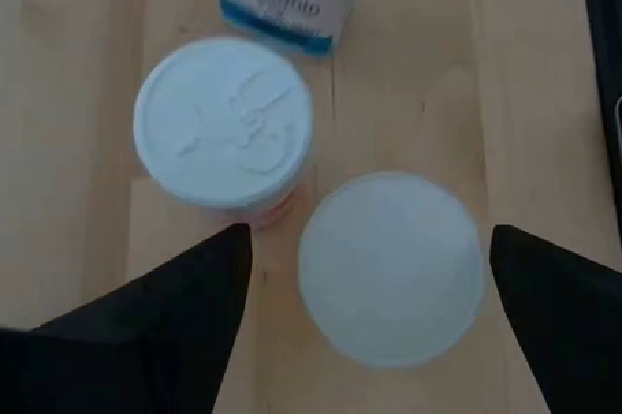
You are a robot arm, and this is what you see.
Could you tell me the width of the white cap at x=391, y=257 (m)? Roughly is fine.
0.04 metres, roughly.

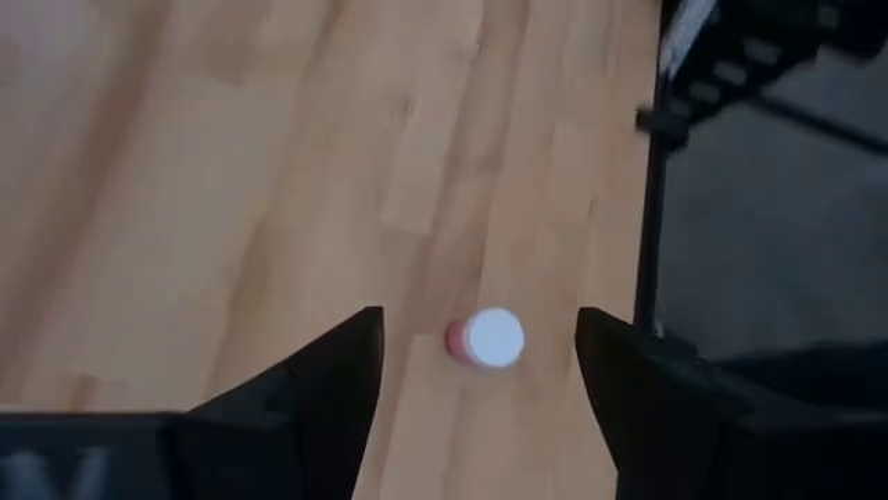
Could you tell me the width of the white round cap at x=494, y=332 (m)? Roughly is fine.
0.04 metres, roughly.

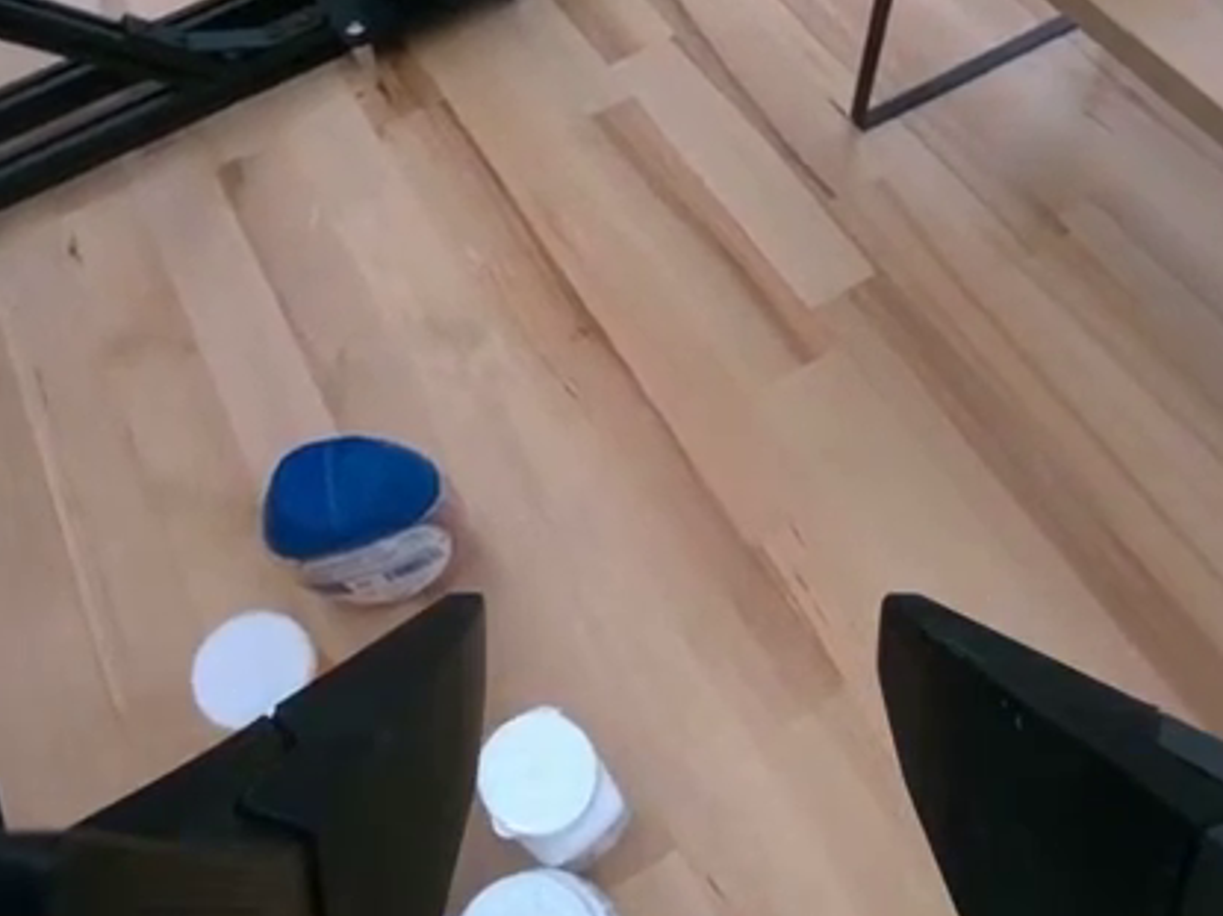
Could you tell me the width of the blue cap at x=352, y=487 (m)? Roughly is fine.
0.04 metres, roughly.

